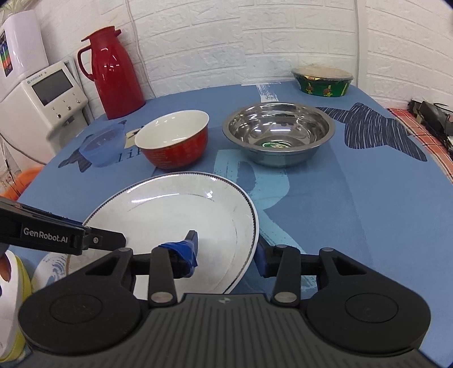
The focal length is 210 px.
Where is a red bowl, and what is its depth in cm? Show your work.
Pixel: (172, 150)
Edges: (141, 150), (207, 130)
Span in pixels = √((207 − 141)² + (150 − 130)²) = 69 px
Real span ≈ 8.7 cm
Depth = focal length × real span / span in pixels = 210 × 8.7 / 69 = 26.5 cm
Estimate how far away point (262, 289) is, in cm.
14.7
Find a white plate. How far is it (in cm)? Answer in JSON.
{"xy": [156, 211], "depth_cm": 19.3}
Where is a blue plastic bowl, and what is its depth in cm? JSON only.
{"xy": [102, 148], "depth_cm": 31.0}
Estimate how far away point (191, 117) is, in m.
0.31
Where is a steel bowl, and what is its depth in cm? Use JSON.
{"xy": [279, 134], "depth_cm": 28.9}
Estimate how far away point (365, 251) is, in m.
0.15
